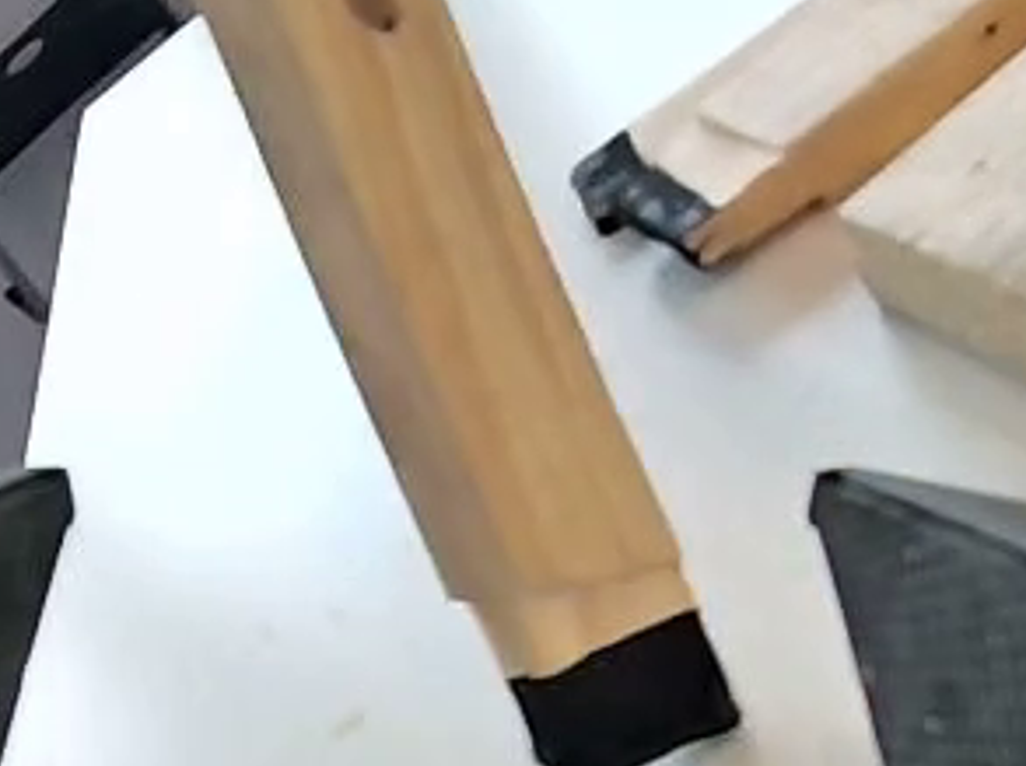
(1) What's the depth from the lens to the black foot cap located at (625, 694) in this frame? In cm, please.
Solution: The black foot cap located at (625, 694) sits about 15.3 centimeters away.
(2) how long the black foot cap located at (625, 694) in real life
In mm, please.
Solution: Probably 30 millimeters.
